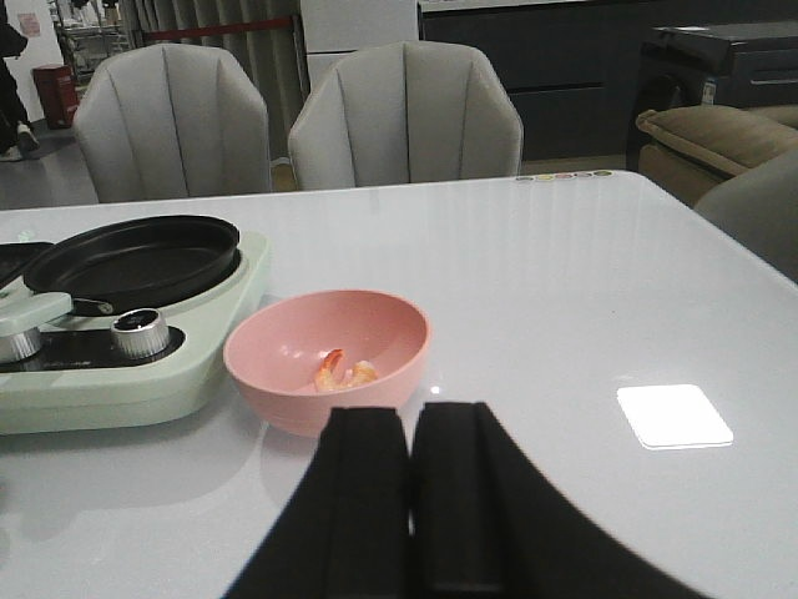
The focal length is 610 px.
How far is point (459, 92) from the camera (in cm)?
127.3
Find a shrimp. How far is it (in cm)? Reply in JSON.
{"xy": [322, 379], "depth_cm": 43.0}
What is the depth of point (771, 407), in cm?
39.6
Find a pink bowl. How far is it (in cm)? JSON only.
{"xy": [276, 352], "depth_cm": 43.4}
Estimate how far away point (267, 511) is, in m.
0.34
